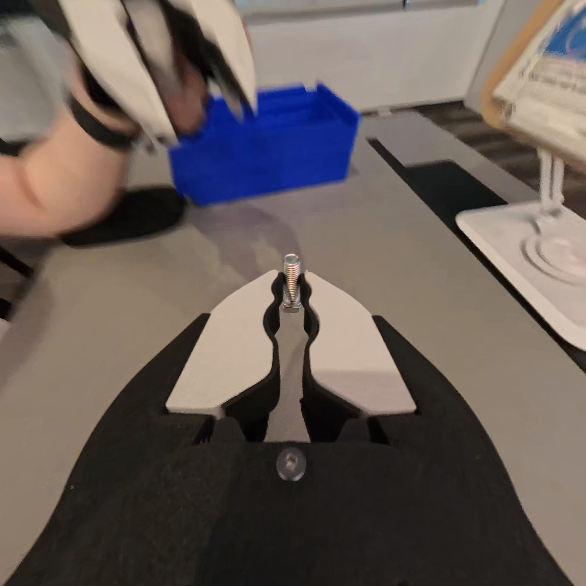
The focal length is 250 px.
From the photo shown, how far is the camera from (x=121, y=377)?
0.242m

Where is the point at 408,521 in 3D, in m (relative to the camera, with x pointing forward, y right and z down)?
(0.042, 0.020, 0.039)

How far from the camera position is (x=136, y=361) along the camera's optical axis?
0.251 metres

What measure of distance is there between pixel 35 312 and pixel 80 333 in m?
0.078

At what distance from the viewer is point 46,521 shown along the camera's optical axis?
0.584ft

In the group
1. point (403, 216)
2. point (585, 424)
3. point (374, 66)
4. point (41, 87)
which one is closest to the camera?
point (585, 424)

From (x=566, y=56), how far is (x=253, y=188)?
14.39 inches

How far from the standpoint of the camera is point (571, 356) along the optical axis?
9.19 inches

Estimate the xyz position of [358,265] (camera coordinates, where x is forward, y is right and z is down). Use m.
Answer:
(0.318, 0.085, -0.036)

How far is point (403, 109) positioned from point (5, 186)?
3385 mm

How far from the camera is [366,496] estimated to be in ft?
0.146

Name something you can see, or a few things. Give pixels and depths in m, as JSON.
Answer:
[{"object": "small silver hex-head bolt", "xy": [292, 285], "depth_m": 0.136}]

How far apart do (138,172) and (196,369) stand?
0.597m

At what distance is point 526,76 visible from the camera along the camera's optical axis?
241 mm

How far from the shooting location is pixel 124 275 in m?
0.328

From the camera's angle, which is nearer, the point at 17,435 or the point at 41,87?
the point at 17,435

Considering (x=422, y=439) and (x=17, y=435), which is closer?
(x=422, y=439)

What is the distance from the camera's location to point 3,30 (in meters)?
1.743
